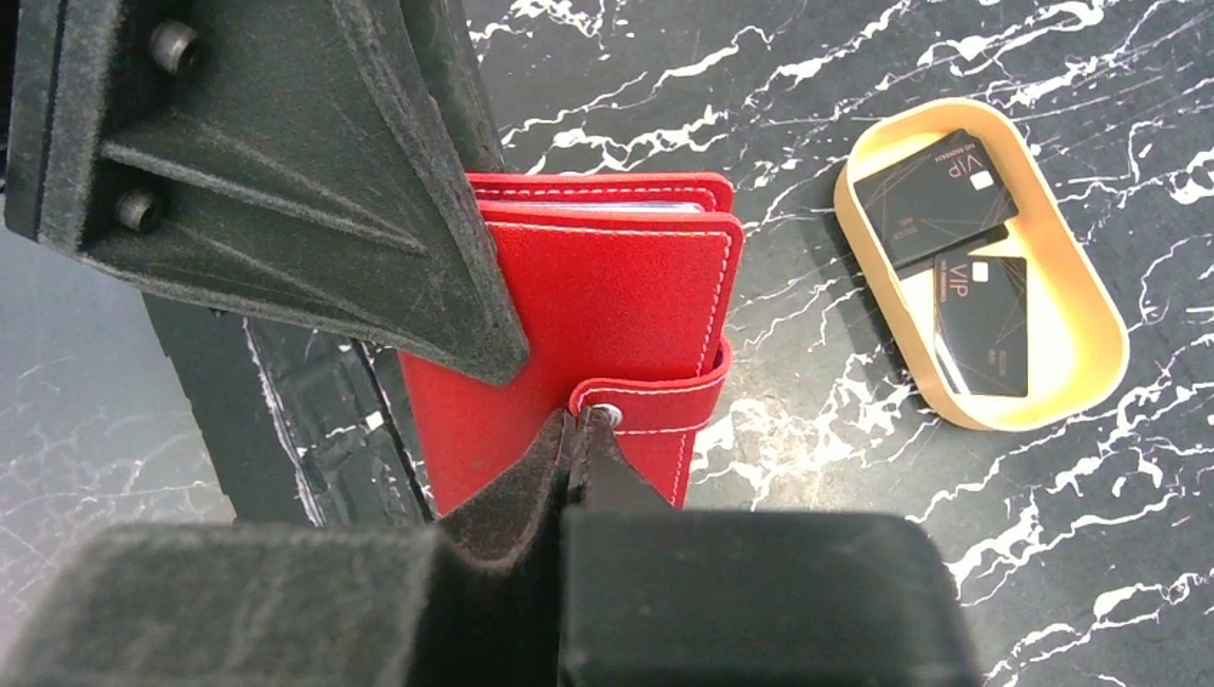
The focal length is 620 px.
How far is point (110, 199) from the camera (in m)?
0.095
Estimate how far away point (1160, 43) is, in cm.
39.3
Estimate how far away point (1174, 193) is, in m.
0.378
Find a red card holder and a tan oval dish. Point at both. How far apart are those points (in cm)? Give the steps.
Red card holder: pixel (617, 242), depth ≈ 11.8 cm
Tan oval dish: pixel (1077, 328), depth ≈ 35.6 cm
Gap in the image plane ≈ 27.0 cm
Depth gap = 35.6 - 11.8 = 23.8 cm
Straight-line distance = √(gap in the image plane² + depth gap²) = √(27.0² + 23.8²) = 36.0 cm
